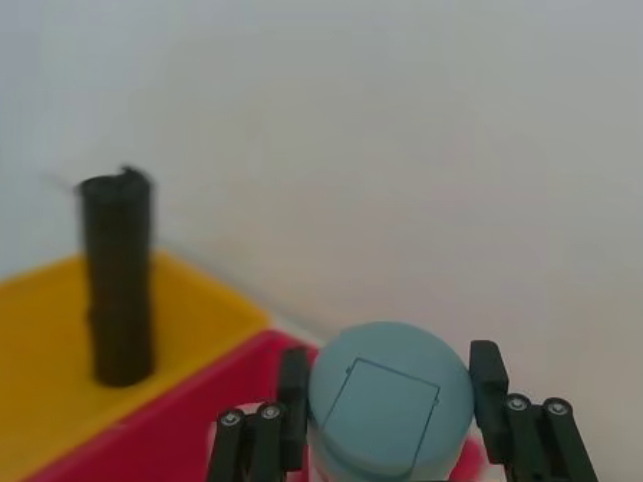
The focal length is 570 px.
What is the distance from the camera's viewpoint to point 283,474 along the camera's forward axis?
137 millimetres

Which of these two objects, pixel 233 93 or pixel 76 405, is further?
pixel 233 93

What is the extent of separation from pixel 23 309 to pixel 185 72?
0.24m

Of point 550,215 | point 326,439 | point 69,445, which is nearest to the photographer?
point 326,439

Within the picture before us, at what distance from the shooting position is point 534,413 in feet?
0.48

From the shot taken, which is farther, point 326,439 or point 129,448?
point 129,448

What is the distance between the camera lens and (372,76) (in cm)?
39.4

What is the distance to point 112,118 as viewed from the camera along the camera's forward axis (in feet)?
1.98

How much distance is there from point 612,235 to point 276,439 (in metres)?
0.28

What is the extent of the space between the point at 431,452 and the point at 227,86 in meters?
0.40

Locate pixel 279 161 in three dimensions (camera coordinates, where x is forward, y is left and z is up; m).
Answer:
(0.473, 0.034, 0.066)

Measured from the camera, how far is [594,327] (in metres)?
0.36

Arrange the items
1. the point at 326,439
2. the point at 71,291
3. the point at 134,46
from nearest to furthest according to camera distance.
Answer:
the point at 326,439 < the point at 71,291 < the point at 134,46

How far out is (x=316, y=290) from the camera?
494 millimetres

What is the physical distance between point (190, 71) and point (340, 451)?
431mm

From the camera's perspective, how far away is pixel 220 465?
13.7 centimetres

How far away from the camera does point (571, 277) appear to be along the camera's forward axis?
35.7 centimetres

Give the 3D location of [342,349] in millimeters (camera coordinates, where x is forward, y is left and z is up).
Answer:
(164, -6, -31)

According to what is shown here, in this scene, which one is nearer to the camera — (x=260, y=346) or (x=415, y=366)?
(x=415, y=366)

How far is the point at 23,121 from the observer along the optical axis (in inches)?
28.32

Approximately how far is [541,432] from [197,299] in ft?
1.13

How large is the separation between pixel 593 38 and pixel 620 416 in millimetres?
244

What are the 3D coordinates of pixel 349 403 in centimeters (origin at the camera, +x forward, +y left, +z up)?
(15.3, -0.8, -4.4)
